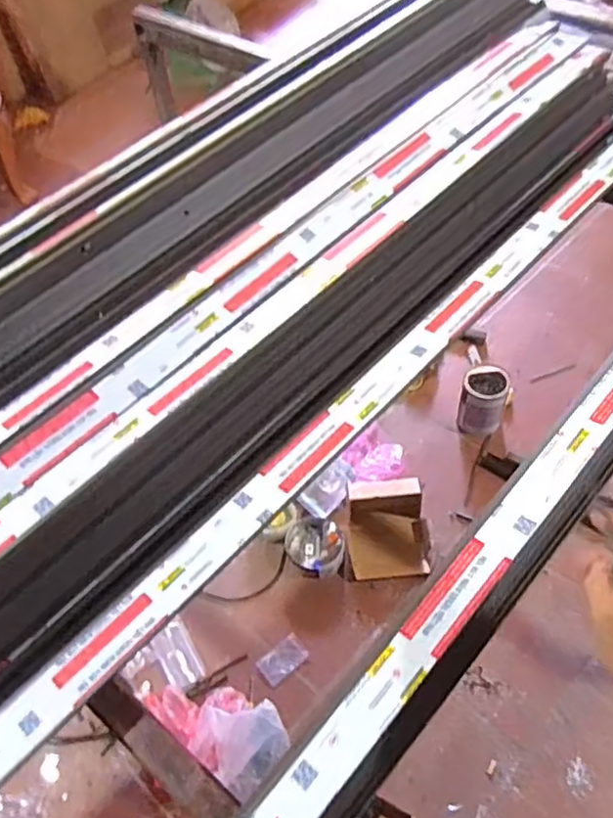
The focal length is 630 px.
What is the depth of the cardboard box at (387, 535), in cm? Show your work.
Edges: (387, 480), (387, 579)
Actual size ≈ 24.7 cm
Size in the image = 579 - 480 = 99 px
Depth = focal length * actual size / size in the image = 630 * 24.7 / 99 = 157.2 cm
